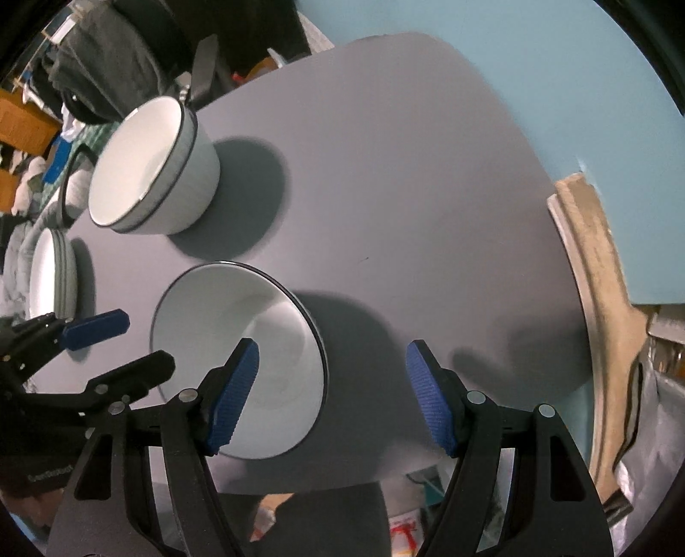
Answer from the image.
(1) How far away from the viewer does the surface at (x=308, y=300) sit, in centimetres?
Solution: Around 18.3 centimetres.
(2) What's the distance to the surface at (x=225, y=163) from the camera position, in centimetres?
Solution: Around 20.7 centimetres.
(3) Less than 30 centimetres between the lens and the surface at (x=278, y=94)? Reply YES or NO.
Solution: YES.
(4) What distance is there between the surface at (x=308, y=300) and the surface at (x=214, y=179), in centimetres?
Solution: Around 12.2 centimetres.
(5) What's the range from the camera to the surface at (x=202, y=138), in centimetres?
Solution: Around 15.5 centimetres.
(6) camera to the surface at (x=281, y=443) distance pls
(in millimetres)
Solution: Around 125 millimetres.
